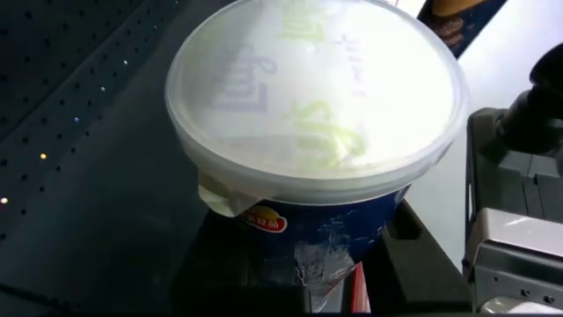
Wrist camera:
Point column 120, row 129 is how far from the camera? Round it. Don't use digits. thirty-two centimetres
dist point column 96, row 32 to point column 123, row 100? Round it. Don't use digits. eight centimetres
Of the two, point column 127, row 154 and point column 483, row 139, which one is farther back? point column 483, row 139
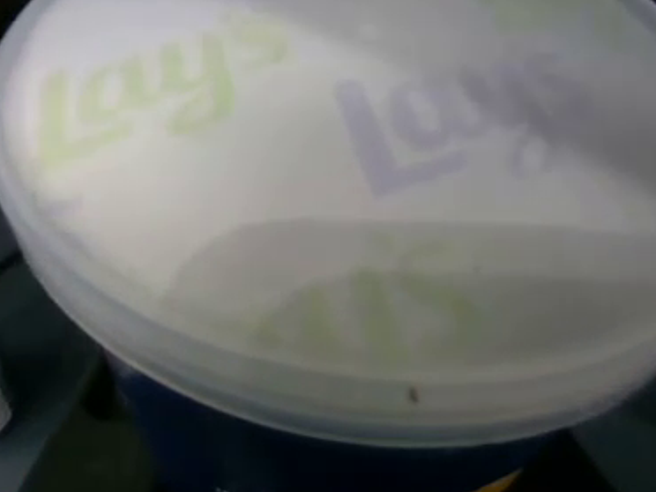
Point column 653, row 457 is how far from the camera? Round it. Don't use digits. thirty-six centimetres
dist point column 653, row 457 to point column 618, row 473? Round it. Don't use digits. two centimetres
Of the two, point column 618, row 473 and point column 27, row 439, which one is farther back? point column 618, row 473
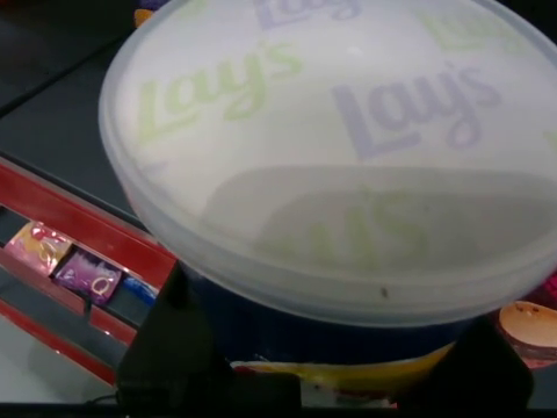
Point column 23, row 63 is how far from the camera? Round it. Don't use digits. forty-one centimetres
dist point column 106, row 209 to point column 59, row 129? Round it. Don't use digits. eleven centimetres
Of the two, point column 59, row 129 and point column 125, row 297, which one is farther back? point column 125, row 297
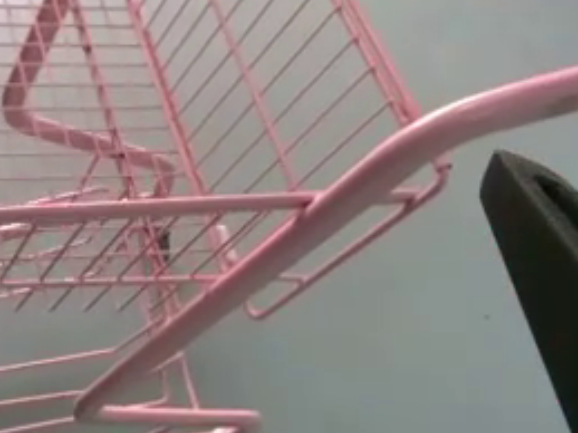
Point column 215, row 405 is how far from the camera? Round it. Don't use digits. one hundred fourteen centimetres
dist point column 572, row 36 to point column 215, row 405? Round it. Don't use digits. one hundred sixty-three centimetres
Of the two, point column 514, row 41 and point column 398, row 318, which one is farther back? point column 514, row 41
